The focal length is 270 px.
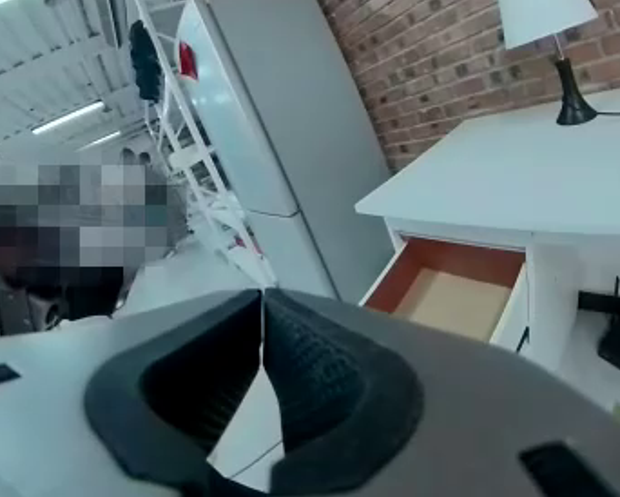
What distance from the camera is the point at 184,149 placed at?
2091mm

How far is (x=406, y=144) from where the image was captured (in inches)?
44.16

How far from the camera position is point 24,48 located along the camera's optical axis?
4.663ft

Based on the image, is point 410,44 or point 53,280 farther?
point 410,44

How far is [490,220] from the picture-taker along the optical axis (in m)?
0.39

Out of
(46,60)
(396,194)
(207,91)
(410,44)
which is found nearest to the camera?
(396,194)

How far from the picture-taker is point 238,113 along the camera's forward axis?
0.82 m

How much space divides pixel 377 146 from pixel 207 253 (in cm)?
248.0

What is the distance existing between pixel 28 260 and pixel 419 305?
711 millimetres

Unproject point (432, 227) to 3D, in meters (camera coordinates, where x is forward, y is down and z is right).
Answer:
(0.562, -0.034, 0.254)

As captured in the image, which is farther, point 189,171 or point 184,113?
point 189,171

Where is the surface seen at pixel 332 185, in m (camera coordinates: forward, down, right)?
(1.041, -0.236, 0.091)

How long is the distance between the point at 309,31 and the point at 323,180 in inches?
24.19

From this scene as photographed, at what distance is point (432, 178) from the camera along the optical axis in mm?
599

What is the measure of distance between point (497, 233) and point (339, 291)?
2.598 ft

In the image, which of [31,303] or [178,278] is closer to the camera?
[31,303]

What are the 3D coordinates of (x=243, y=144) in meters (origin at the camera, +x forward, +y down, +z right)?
(0.920, -0.372, -0.239)

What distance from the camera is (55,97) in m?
2.61

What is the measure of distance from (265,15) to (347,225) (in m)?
0.89

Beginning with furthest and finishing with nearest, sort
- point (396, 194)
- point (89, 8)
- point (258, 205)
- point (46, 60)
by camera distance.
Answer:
1. point (46, 60)
2. point (89, 8)
3. point (258, 205)
4. point (396, 194)

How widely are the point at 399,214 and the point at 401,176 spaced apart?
0.20 meters

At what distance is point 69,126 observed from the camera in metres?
3.11

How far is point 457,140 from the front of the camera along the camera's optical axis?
2.381 ft
